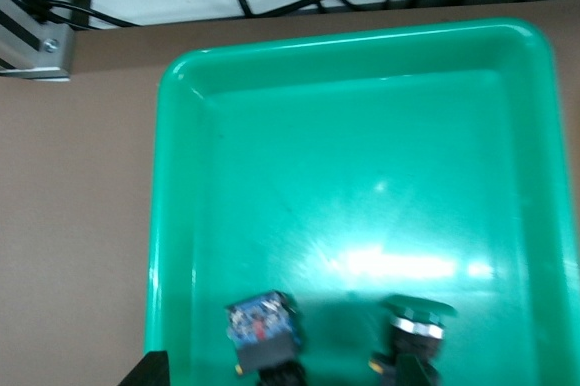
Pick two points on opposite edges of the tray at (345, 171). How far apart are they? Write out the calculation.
Actual span ≈ 24.9 cm
Opposite edges: (151, 240), (577, 240)
Span in pixels = 577 - 151 = 426 px
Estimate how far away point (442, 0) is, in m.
0.274
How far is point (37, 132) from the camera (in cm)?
30.0
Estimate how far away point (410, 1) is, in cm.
27.7
